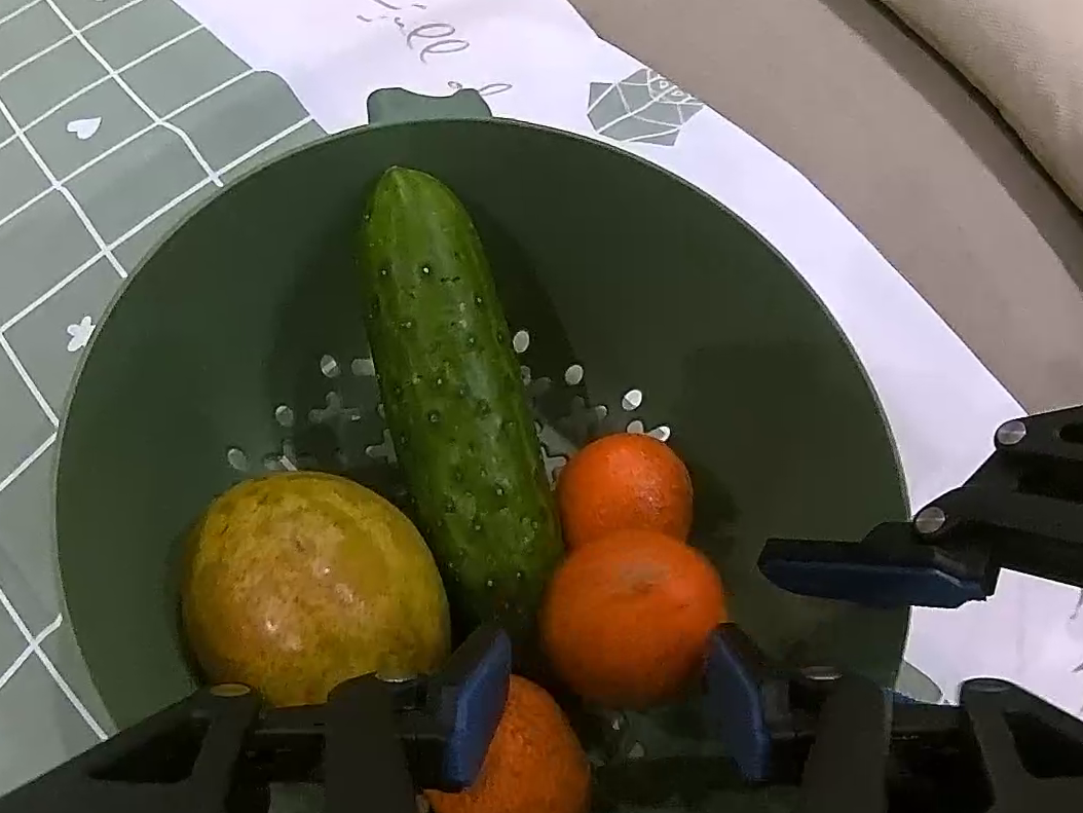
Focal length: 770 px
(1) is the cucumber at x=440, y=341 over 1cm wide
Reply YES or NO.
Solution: YES
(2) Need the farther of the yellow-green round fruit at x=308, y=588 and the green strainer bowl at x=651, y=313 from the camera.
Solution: the green strainer bowl
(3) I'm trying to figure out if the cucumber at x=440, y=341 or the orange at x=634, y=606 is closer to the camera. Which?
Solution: the orange
